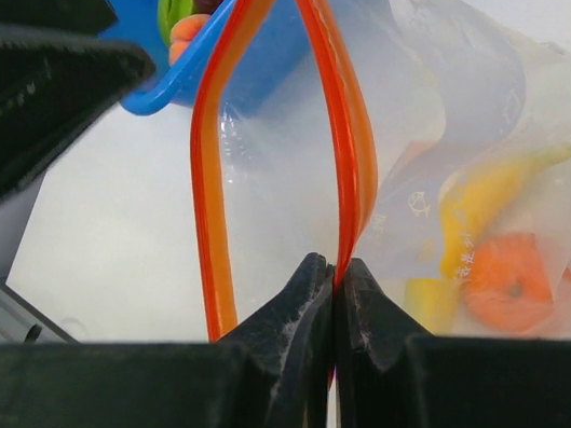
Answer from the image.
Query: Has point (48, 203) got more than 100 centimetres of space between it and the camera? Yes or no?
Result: No
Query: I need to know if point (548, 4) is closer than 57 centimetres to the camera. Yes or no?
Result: Yes
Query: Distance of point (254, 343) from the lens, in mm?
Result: 83 millimetres
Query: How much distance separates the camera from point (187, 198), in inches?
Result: 20.4 inches
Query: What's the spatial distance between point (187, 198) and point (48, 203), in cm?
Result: 26.0 centimetres
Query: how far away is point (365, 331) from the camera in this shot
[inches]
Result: 3.4 inches
